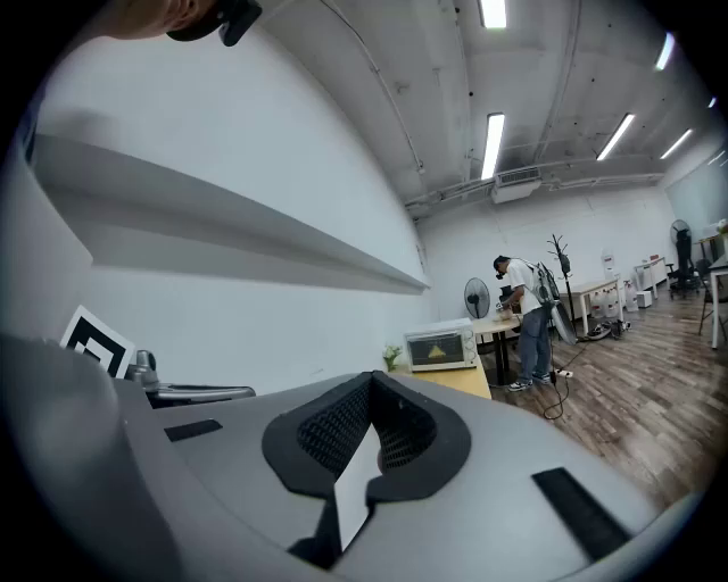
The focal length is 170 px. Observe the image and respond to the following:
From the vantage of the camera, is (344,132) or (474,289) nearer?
(344,132)

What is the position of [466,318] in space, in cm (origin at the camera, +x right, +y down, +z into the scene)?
(64.1, 19.5, 104.3)

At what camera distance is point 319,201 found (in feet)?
1.946

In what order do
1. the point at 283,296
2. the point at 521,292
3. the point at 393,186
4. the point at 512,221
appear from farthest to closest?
the point at 512,221 → the point at 393,186 → the point at 521,292 → the point at 283,296

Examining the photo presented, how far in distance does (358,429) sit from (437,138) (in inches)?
112.10

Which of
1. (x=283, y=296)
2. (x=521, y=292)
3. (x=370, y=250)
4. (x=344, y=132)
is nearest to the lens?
(x=283, y=296)

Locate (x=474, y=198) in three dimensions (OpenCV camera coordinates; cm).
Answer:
(232.5, -202.3, 320.9)

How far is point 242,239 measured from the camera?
44.7 cm

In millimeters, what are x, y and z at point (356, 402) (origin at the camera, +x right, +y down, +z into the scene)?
(-7, 63, 85)

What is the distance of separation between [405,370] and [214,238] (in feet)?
3.992

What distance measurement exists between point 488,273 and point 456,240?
3.178ft

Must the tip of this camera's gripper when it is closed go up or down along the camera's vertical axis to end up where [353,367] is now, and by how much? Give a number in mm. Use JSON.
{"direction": "down", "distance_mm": 333}

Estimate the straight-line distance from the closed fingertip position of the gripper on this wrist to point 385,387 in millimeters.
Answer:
24

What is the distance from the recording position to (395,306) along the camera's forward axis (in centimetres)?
158.2

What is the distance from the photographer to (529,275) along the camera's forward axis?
53.14 inches

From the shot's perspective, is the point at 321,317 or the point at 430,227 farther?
the point at 430,227

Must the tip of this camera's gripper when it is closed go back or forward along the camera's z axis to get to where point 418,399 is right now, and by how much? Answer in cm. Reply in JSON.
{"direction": "back", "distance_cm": 3.4}

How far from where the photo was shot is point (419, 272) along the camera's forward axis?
7.788 ft

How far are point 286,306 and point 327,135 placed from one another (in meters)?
0.987

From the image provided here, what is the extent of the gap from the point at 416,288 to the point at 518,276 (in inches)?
60.96

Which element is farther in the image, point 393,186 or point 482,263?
point 482,263

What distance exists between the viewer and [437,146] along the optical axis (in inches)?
74.85

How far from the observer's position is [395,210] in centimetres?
199.2

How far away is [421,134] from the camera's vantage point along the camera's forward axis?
5.628ft

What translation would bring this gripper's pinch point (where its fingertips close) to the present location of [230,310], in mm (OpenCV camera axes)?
(-362, 4, 273)

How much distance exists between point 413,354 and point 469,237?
129.66 inches

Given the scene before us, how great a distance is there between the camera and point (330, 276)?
0.823m
